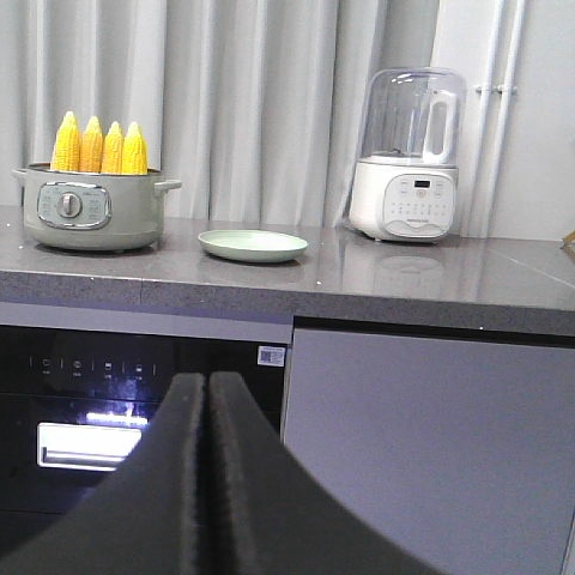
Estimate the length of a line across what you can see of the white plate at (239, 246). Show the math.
Actual span ~ 17.9 cm
Opposite edges: (203, 246), (307, 246)
Span in the image = 307 - 203 = 104 px
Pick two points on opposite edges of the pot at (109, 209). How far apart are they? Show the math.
Actual span ~ 23.1 cm
Opposite edges: (24, 204), (163, 213)
Span in the image = sqrt((163 - 24)**2 + (213 - 204)**2) = 139 px
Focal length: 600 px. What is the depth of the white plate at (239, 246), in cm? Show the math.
Depth = focal length * actual span / span in the image = 600 * 17.9 / 104 = 103.3 cm
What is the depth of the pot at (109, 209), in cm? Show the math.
Depth = focal length * actual span / span in the image = 600 * 23.1 / 139 = 99.7 cm
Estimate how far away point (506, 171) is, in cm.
143.6
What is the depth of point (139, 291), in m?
0.869
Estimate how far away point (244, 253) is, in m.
0.988
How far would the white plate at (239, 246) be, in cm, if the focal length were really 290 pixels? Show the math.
Depth = focal length * actual span / span in the image = 290 * 17.9 / 104 = 49.9 cm
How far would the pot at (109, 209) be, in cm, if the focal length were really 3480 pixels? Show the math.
Depth = focal length * actual span / span in the image = 3480 * 23.1 / 139 = 578.3 cm
